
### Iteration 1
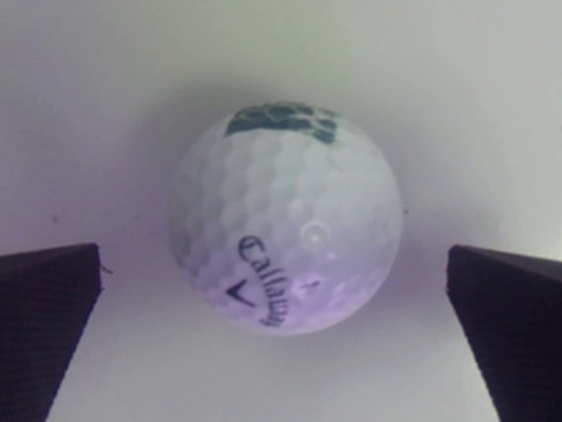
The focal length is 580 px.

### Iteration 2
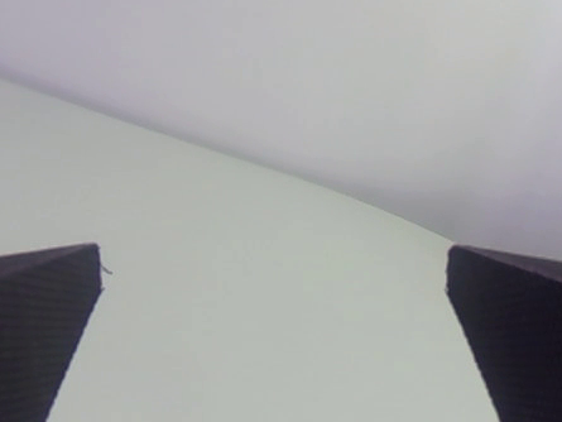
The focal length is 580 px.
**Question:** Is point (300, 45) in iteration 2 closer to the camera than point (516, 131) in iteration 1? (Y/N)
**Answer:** N

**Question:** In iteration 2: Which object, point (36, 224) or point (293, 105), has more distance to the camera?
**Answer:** point (293, 105)

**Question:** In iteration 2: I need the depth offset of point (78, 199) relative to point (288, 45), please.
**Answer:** -22.1 centimetres

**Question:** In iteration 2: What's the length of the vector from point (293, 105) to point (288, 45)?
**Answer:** 8.2 centimetres

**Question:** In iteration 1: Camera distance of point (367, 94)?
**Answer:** 12.7 centimetres

